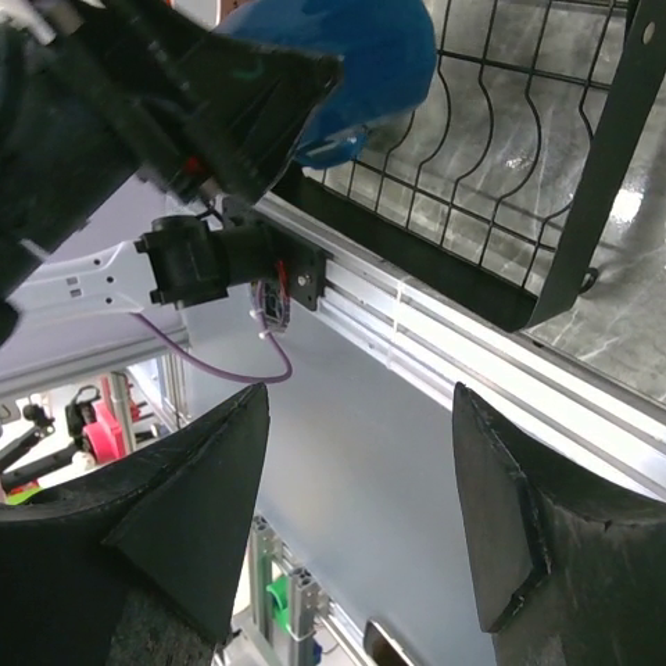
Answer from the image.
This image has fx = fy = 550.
the blue cup distance from fingertips: 206mm
